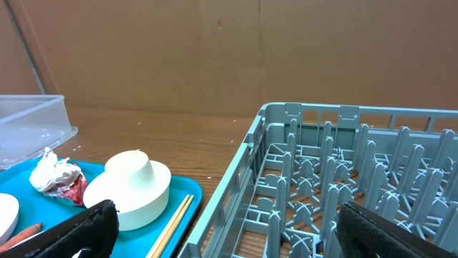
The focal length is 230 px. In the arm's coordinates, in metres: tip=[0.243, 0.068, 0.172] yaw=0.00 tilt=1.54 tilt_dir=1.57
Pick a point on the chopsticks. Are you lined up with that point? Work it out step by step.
Chopsticks: at (172, 226)
Where the gripper would land, going straight down: below the picture
Error right in the picture ≈ -0.087 m
Error up in the picture ≈ 0.153 m
Picture right, in the arm's axes = (cos(yaw), sin(yaw)) = (cos(0.00), sin(0.00)) = (1.000, 0.000)
Picture up, in the arm's axes = (-sin(yaw), cos(yaw)) = (0.000, 1.000)
Move = error right × picture right + error up × picture up = -0.087 × (1.000, 0.000) + 0.153 × (0.000, 1.000) = (-0.087, 0.153) m
New position = tip + move = (0.243, 0.068) + (-0.087, 0.153) = (0.156, 0.221) m
Distance to move = √((-0.087)² + 0.153²) = 0.176 m
Lined up (within 0.02 m)? 0.176 ≥ 0.02, so no
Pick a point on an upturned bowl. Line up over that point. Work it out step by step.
Upturned bowl: at (132, 188)
Where the gripper would land, going straight down: below the picture
Error right in the picture ≈ -0.136 m
Error up in the picture ≈ 0.173 m
Picture right, in the arm's axes = (cos(yaw), sin(yaw)) = (cos(0.00), sin(0.00)) = (1.000, 0.000)
Picture up, in the arm's axes = (-sin(yaw), cos(yaw)) = (0.000, 1.000)
Move = error right × picture right + error up × picture up = -0.136 × (1.000, 0.000) + 0.173 × (0.000, 1.000) = (-0.136, 0.173) m
New position = tip + move = (0.243, 0.068) + (-0.136, 0.173) = (0.107, 0.241) m
Distance to move = √((-0.136)² + 0.173²) = 0.220 m
Lined up before the move (within 0.02 m)? 0.220 ≥ 0.02, so no
